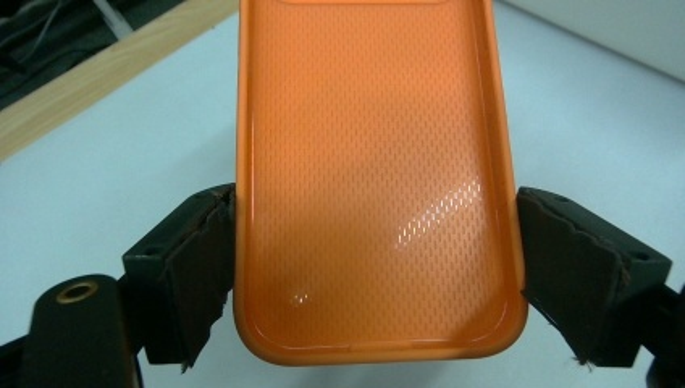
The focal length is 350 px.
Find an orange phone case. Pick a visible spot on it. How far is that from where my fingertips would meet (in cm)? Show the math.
Where the fingertips would meet: at (372, 217), depth ~ 11.4 cm
Orange phone case: at (378, 267), depth ~ 8.8 cm
Ahead = object depth - fingertip depth = 8.8 - 11.4 = -2.6 cm
Right of the fingertips ~ -0.1 cm
Down from the fingertips ~ 1.1 cm
Straight-line distance = sqrt(ahead**2 + right**2 + down**2) = sqrt((-2.6)**2 + (-0.1)**2 + 1.1**2) = 2.8 cm
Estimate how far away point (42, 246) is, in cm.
22.6
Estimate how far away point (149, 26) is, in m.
0.36
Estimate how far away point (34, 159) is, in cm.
26.5
